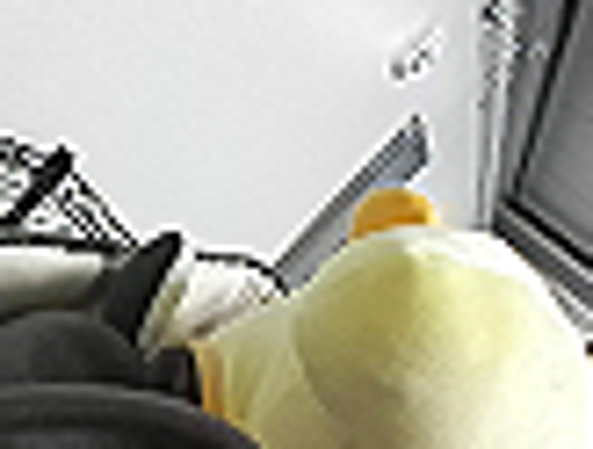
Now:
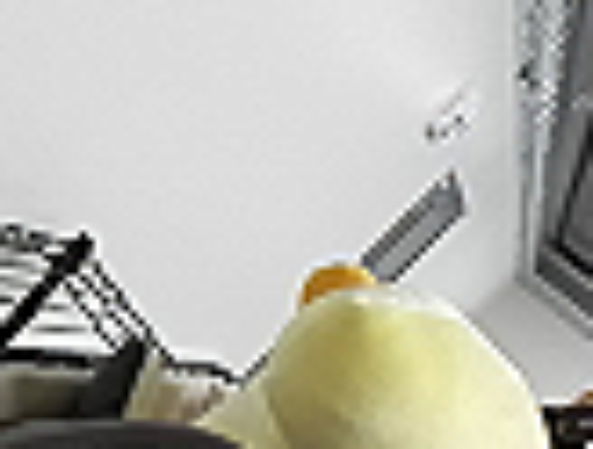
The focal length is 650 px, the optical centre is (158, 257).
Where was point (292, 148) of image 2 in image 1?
[268, 74]
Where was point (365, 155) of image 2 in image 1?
[336, 89]
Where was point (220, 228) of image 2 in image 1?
[197, 156]
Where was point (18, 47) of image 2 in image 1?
out of view
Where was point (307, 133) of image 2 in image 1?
[282, 59]
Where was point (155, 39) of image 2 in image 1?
out of view
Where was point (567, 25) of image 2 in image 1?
out of view
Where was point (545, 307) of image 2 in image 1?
hidden
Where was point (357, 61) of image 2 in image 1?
out of view
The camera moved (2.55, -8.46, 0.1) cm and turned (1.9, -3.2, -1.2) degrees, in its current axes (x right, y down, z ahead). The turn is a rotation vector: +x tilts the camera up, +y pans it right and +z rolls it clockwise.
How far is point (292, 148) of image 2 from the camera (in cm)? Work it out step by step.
Match in image 1: (268, 74)
Lens distortion: small
Corrected for the turn = (268, 74) rotated by (-1.9, 3.2, 1.2) degrees = (308, 98)
Parallax in y = 98 - 148 = -50 px
Pixels from centre = 98 - 257 = -159 px
Depth = (focal length * move down - pixels from centre * move ahead) / parallax = (650 * (-8.46) - (-159) * 0.1) / (-50) = (-5499 - (-15.9)) / (-50) = -5483.1 / (-50) = 109.7 cm
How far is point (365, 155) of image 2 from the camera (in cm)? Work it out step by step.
Match in image 1: (336, 89)
Lens distortion: small
Corrected for the turn = (336, 89) rotated by (-1.9, 3.2, 1.2) degrees = (377, 113)
Parallax in y = 113 - 155 = -42 px
Pixels from centre = 113 - 257 = -144 px
Depth = (focal length * move down - pixels from centre * move ahead) / parallax = (650 * (-8.46) - (-144) * 0.1) / (-42) = (-5499 - (-14.4)) / (-42) = -5484.6 / (-42) = 130.6 cm
